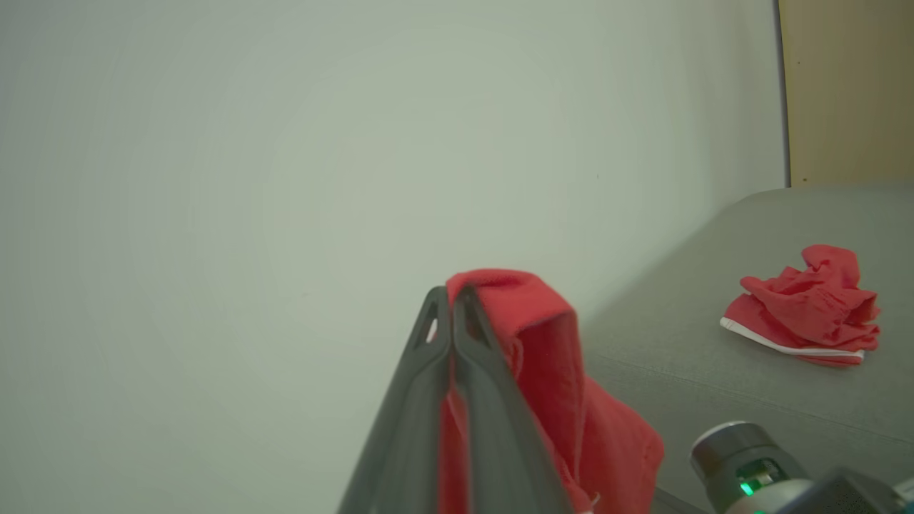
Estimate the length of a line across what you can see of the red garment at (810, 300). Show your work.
True size ~ 13.8 cm
Edge pixels: (792, 353), (830, 246)
Size in pixels = sqrt((830 - 792)**2 + (353 - 246)**2) = 114 px
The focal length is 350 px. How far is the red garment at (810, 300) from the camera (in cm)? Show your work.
Depth = focal length * true size / size in pixels = 350 * 13.8 / 114 = 42.4 cm
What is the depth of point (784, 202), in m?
0.96
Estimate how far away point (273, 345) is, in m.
0.44
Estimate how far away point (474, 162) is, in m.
0.59
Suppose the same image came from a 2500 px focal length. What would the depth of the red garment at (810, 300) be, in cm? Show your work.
Depth = focal length * true size / size in pixels = 2500 * 13.8 / 114 = 302.6 cm
